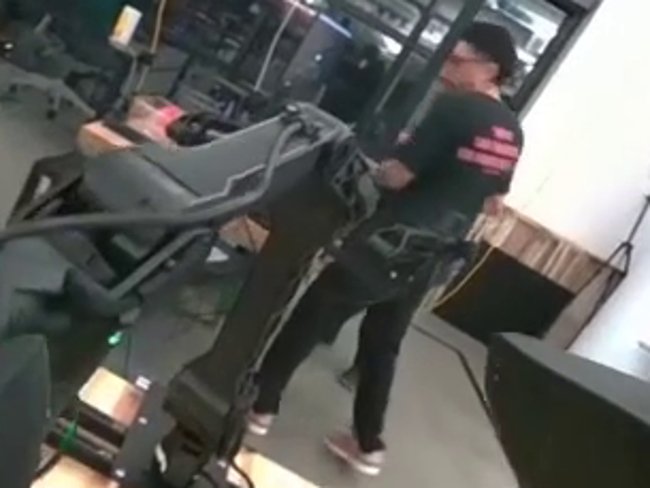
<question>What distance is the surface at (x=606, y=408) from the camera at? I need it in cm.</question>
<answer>9 cm.</answer>
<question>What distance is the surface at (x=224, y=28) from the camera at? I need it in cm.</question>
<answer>403 cm.</answer>
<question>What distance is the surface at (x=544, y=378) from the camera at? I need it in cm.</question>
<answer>10 cm.</answer>
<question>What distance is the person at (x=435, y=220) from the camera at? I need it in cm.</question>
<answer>204 cm.</answer>
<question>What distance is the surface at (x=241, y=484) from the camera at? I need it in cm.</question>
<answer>80 cm.</answer>
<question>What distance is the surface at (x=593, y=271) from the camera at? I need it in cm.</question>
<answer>487 cm.</answer>
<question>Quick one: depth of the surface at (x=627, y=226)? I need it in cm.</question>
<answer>472 cm.</answer>
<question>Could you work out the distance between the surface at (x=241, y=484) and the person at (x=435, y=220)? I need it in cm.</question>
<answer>135 cm.</answer>
